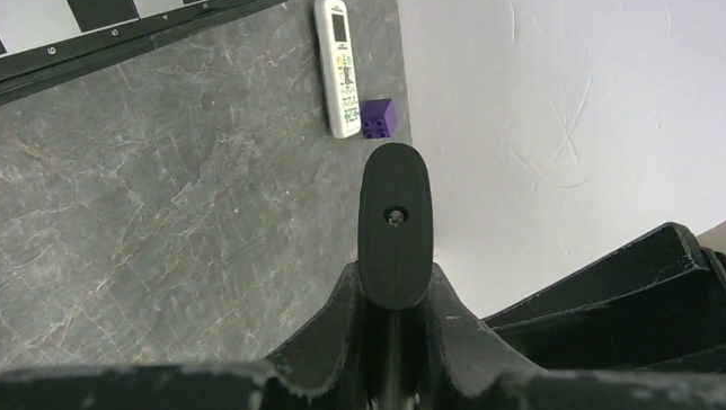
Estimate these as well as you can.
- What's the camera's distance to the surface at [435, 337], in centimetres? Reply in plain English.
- Depth: 8.7 cm.
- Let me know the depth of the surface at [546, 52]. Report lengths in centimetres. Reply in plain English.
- It's about 70.4 cm away.
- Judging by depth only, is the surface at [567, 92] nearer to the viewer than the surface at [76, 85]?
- no
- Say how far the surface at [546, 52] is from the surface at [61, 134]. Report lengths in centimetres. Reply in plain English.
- About 65.3 cm apart.
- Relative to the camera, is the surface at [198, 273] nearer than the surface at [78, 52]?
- no
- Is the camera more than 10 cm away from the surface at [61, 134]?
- yes
